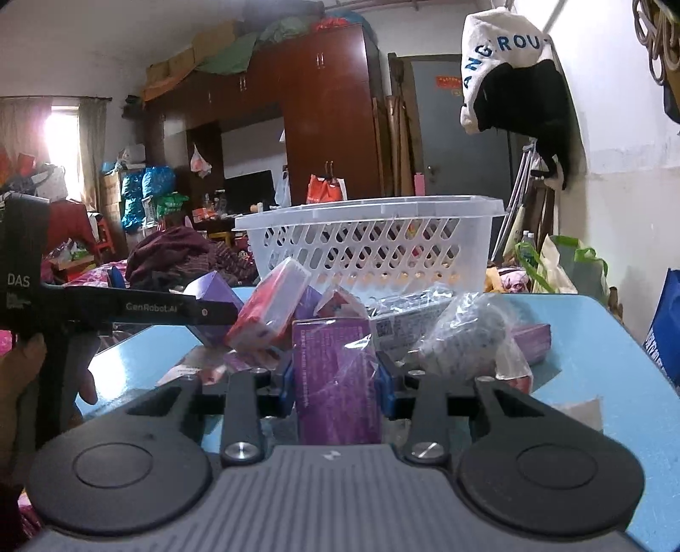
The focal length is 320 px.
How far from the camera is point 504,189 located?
2285 mm

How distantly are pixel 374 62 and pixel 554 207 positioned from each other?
1.95m

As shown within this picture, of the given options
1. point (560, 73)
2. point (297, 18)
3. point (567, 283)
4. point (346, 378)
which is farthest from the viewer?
point (297, 18)

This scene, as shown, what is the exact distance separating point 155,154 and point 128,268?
2.41 metres

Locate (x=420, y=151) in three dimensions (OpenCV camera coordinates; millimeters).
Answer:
(694, -1106, 2433)

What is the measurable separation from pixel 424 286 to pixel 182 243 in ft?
4.28

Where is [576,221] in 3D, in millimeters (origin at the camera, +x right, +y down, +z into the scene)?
(992, -259, 1023)

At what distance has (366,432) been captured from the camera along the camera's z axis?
0.11 metres

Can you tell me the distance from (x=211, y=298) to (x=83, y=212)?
326.6 cm

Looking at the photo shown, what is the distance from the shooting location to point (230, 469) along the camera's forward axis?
0.167 feet

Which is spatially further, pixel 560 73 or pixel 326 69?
pixel 326 69

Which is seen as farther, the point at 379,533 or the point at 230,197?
the point at 230,197

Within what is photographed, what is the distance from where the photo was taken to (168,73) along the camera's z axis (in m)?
2.63

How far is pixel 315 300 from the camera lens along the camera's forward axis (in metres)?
0.26

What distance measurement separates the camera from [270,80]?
7.585ft

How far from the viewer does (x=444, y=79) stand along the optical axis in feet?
6.98

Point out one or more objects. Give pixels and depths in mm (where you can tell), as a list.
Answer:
- white wall (629,212)
- purple box (214,286): 253 mm
- basket (369,242): 290 mm
- red packet (271,309): 221 mm

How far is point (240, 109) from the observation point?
8.158ft
